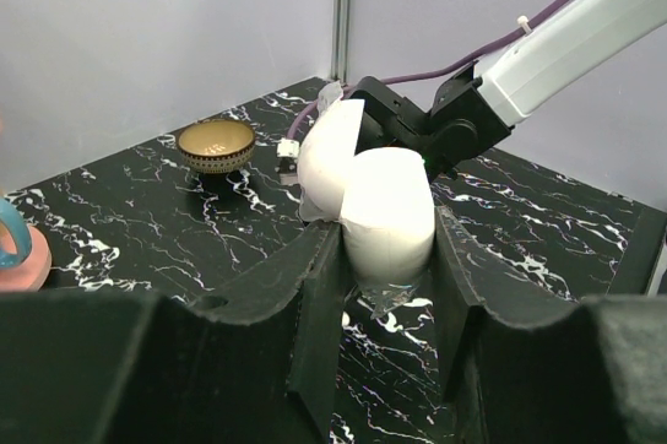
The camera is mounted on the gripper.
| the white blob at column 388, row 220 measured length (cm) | 3.6 |
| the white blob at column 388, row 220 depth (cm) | 11.7 |
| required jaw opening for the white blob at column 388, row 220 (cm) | 2.4 |
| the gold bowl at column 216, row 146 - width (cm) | 10.6 |
